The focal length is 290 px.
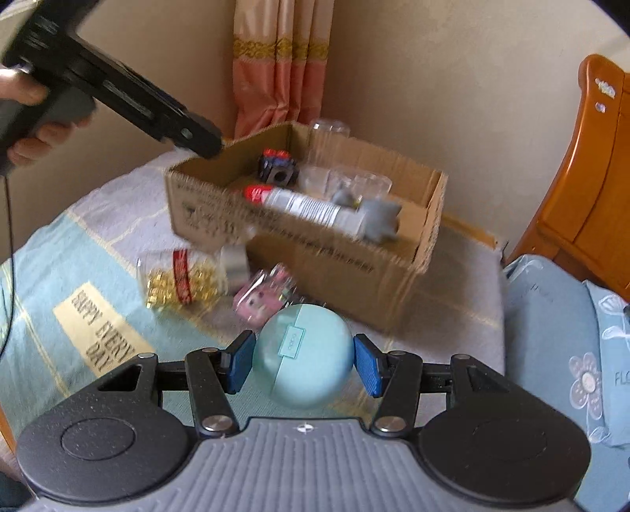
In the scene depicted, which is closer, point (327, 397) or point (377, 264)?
point (327, 397)

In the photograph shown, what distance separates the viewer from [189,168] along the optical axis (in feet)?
0.92

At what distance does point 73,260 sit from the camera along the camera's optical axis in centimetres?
25.5

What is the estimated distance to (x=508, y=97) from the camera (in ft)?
1.86

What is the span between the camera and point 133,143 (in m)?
0.56

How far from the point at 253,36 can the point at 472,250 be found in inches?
25.89

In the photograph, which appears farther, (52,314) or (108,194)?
(108,194)

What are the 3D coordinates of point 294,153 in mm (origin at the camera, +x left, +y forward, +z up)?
(15, 444, 185)

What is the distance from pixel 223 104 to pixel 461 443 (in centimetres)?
87.7

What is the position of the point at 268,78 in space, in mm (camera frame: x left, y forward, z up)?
(86, 605, 469)

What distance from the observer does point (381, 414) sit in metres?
0.06

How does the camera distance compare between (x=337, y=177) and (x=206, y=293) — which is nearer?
(x=206, y=293)

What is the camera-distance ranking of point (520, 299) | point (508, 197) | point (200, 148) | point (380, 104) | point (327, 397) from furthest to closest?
point (380, 104) > point (508, 197) > point (520, 299) > point (200, 148) > point (327, 397)

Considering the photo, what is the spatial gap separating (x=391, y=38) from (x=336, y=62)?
210 mm

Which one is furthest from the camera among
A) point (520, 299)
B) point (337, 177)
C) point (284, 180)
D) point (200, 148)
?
point (520, 299)

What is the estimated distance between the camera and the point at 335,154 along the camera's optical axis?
0.42m

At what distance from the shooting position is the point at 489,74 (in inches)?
22.08

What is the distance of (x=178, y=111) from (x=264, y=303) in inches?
5.86

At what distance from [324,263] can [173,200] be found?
16.5cm

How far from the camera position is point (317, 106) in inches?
28.71

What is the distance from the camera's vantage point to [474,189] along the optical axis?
78.2 centimetres

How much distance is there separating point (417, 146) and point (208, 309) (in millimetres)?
837

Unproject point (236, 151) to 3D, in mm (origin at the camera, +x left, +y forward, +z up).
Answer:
(85, 339, 147)
